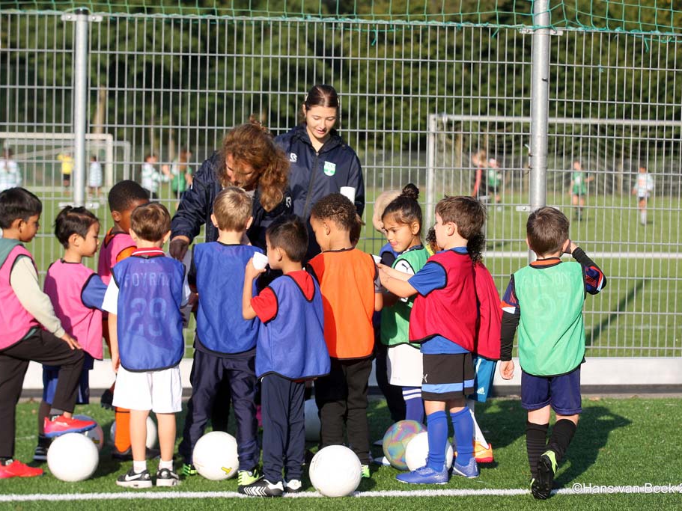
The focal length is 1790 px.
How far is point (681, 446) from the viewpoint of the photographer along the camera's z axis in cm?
1140

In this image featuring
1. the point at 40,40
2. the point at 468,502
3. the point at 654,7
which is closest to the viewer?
the point at 468,502

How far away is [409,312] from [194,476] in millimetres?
1666

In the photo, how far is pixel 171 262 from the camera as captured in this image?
31.2 ft

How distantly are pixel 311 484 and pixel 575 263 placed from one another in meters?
1.90

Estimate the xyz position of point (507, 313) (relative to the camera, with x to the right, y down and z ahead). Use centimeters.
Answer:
(90, 31, 961)

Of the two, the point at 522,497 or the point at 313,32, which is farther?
the point at 313,32

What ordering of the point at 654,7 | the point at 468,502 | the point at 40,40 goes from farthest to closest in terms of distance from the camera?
the point at 40,40 > the point at 654,7 > the point at 468,502

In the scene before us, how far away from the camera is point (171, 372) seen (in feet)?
31.3

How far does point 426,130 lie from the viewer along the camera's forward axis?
1423 centimetres

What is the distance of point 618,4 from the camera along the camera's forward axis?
14085mm

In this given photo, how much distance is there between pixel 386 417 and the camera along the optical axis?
13094mm

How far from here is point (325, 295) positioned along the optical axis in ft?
31.9

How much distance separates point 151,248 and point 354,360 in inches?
51.3

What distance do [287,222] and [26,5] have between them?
180ft

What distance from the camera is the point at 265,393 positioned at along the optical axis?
9.36 meters

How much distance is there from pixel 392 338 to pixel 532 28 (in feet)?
13.8

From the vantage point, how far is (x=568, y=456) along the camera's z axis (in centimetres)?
1101

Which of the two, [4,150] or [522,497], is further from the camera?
[4,150]

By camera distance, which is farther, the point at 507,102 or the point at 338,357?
the point at 507,102

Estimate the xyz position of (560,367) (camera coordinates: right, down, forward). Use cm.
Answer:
(115, 59, 933)

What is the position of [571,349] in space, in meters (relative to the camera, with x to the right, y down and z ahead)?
(1.21, 0.49, 9.36)

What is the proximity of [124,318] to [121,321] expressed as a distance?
34 mm
